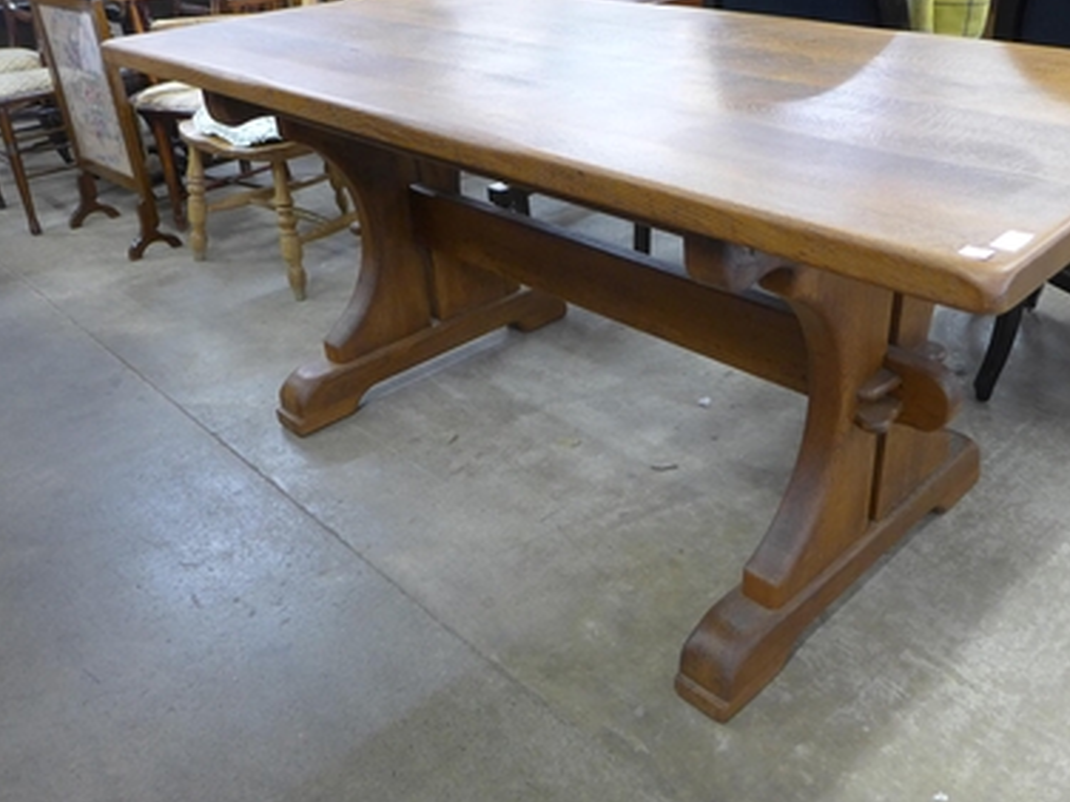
The carved table support located at (x=829, y=476) is approximately 0.74 meters in width.
From the camera's viewpoint, the closer of the carved table support located at (x=829, y=476) and the table top located at (x=747, y=123) is the table top.
